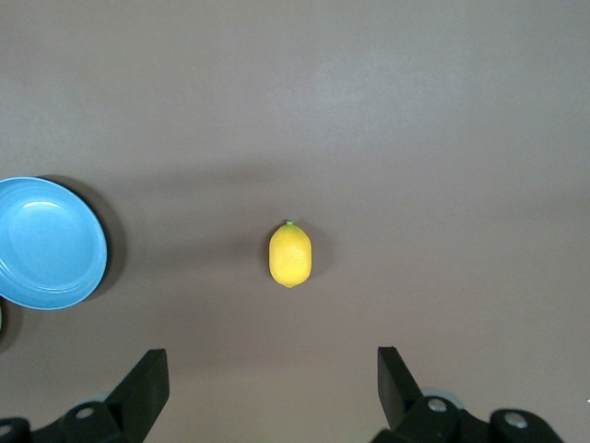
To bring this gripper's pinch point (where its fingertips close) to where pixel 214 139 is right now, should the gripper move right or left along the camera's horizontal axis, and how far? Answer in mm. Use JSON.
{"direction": "left", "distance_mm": 104}

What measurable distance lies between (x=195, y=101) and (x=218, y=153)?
0.075 meters

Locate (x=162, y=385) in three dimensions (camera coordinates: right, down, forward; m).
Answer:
(-0.055, 0.066, 0.144)

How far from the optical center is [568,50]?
46.5cm

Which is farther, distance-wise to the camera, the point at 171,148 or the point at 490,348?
the point at 490,348

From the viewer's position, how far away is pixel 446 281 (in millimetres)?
547

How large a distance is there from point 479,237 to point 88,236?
574mm

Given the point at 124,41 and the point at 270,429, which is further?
the point at 270,429

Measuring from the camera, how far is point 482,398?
602mm

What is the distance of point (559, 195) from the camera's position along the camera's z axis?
1.685ft

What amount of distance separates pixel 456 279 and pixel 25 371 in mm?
713

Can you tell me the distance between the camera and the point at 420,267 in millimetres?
541

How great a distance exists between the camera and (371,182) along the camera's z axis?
509 mm

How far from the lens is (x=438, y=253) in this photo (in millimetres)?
536

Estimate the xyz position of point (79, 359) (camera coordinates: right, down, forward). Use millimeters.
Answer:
(-357, 224, 579)

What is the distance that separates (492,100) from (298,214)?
309 millimetres

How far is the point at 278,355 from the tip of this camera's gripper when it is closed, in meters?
0.444

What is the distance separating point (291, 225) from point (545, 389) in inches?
20.44

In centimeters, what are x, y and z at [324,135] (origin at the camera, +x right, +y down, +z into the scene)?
(3.7, -12.1, 49.2)

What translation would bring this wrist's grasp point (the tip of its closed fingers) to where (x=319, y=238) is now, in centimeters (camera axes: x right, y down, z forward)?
(4.4, -3.7, 36.6)

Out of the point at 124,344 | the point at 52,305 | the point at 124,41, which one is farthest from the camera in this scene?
the point at 124,344

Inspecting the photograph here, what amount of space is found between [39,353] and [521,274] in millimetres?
778

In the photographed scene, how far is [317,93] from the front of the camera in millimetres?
478

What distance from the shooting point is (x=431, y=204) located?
20.34 inches

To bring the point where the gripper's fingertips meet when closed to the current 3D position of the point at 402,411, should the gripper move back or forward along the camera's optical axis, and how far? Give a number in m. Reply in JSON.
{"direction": "back", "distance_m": 0.048}

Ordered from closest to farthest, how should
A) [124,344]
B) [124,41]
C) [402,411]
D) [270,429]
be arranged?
[402,411] < [124,41] < [124,344] < [270,429]

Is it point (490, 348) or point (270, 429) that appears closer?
point (490, 348)
